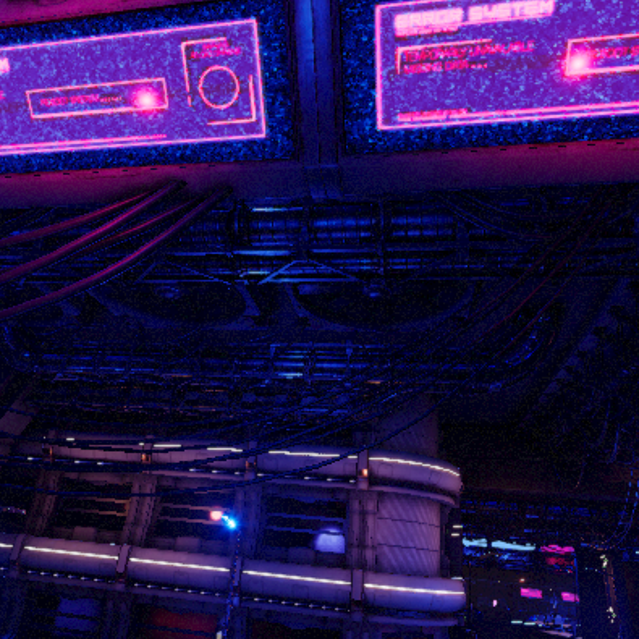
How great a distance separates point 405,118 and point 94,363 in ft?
51.2

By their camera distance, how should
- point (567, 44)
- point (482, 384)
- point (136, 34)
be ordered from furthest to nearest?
point (482, 384)
point (136, 34)
point (567, 44)

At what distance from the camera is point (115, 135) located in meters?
5.04

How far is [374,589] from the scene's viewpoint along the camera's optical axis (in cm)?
1986

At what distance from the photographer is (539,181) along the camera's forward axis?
15.6 feet

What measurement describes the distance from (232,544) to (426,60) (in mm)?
21564

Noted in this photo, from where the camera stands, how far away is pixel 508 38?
13.8 feet

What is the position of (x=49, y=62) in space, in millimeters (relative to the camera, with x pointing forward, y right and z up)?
(4897, -2627, 2502)

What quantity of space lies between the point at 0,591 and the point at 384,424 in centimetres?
1874

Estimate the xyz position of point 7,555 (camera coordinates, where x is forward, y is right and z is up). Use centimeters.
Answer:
(2255, -1364, -1028)

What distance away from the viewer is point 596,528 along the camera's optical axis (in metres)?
31.3

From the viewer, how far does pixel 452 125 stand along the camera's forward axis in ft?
14.8

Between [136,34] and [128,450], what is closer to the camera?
[136,34]

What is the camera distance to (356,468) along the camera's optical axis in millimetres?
21706

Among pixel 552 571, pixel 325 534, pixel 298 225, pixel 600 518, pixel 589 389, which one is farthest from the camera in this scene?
pixel 552 571

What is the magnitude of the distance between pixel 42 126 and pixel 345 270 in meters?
5.00

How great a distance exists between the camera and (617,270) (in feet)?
27.5

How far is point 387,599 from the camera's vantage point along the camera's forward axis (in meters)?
19.8

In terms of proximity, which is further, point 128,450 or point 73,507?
point 73,507

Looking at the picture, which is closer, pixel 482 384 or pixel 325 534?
pixel 482 384

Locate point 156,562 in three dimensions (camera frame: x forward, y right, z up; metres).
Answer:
(21.49, -6.76, -9.99)

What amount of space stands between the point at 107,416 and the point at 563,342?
21.1m

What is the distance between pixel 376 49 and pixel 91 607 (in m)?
25.3
